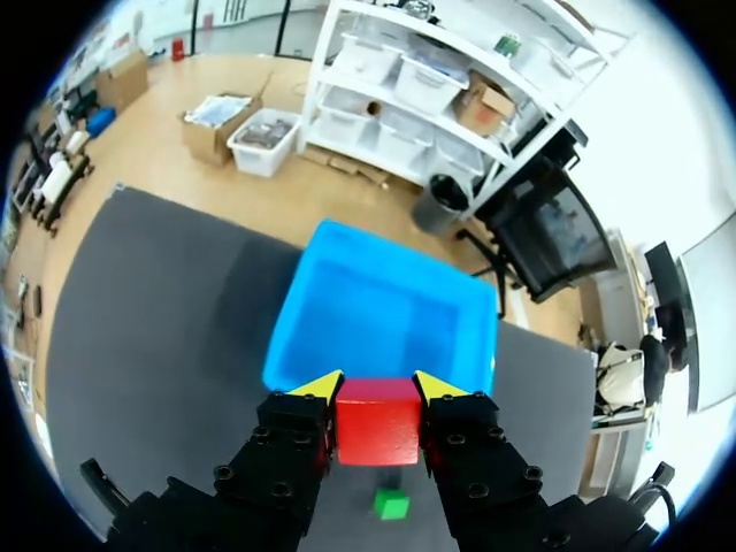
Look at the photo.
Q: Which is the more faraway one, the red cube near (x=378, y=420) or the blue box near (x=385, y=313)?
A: blue box
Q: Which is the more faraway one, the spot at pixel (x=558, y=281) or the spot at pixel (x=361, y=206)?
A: spot at pixel (x=361, y=206)
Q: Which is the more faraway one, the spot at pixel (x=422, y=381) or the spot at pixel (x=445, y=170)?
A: spot at pixel (x=445, y=170)
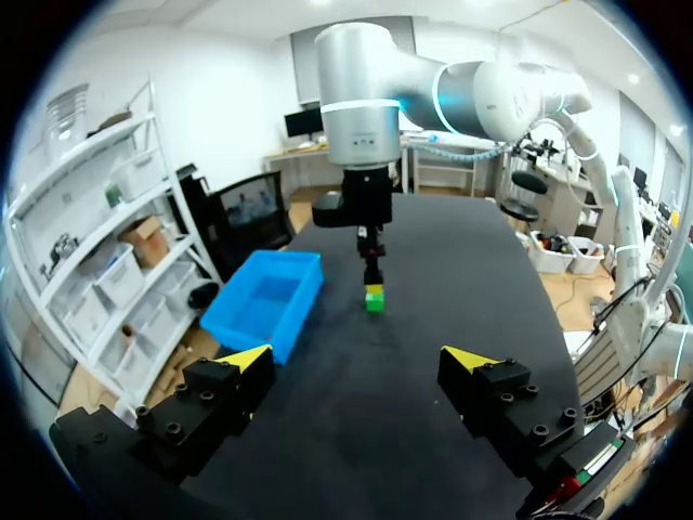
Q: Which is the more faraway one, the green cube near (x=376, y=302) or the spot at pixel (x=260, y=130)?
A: spot at pixel (x=260, y=130)
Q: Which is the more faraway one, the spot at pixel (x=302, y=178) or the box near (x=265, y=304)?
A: spot at pixel (x=302, y=178)
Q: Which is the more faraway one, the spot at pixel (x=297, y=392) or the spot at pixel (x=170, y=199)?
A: spot at pixel (x=170, y=199)
